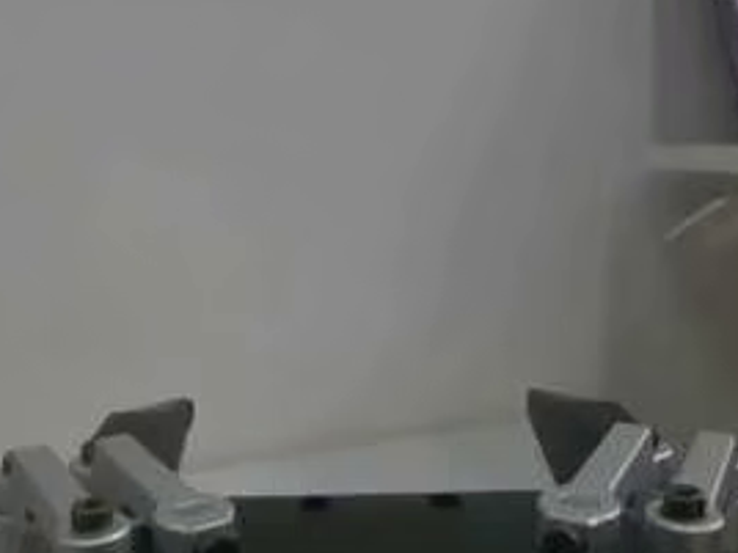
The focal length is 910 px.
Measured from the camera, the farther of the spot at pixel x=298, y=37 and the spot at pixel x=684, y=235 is the spot at pixel x=684, y=235.
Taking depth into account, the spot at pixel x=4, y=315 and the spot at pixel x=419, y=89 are 34.6 centimetres apart.
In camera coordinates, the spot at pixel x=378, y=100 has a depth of 68.4 centimetres.
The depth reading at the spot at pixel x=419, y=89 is 69.3 centimetres.
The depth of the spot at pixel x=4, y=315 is 62.3 centimetres.
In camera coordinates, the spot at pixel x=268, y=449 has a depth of 69.3 centimetres.
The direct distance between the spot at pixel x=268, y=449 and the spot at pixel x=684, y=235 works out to 39.5 centimetres.
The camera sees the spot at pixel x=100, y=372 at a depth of 64.9 centimetres.
